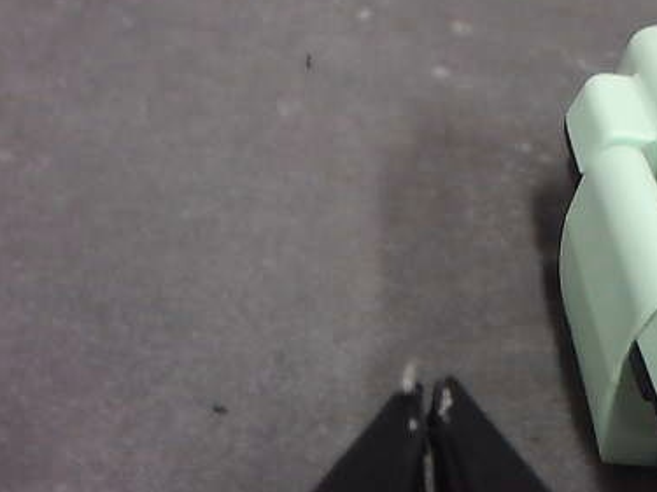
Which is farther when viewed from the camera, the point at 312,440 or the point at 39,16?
the point at 39,16

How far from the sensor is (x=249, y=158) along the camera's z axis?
359mm

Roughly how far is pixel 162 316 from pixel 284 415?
5.9cm

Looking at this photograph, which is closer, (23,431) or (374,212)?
(23,431)

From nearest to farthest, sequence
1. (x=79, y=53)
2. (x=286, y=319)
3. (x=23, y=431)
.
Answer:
(x=23, y=431) → (x=286, y=319) → (x=79, y=53)

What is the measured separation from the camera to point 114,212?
0.320m

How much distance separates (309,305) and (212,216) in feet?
0.204

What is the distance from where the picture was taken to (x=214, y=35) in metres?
0.452

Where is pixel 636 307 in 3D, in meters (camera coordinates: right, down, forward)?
(0.083, 0.017, 0.207)

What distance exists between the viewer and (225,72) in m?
0.419

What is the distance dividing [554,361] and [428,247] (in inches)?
2.84

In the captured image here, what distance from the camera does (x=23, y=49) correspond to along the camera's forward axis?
414mm

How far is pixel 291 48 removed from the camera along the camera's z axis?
1.480 feet

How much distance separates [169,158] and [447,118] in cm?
14.4

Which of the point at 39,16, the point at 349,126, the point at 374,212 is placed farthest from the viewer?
the point at 39,16

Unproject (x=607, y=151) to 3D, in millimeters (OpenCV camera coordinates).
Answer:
(93, -32, 258)

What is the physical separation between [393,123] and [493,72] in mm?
96

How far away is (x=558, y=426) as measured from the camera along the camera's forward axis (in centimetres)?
25.5

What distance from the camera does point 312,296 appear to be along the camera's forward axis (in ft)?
0.963

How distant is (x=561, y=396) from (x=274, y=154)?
0.559ft

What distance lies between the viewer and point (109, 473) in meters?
0.232

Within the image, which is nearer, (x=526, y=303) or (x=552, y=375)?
(x=552, y=375)

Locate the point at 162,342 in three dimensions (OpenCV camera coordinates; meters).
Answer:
(-0.054, 0.031, 0.271)
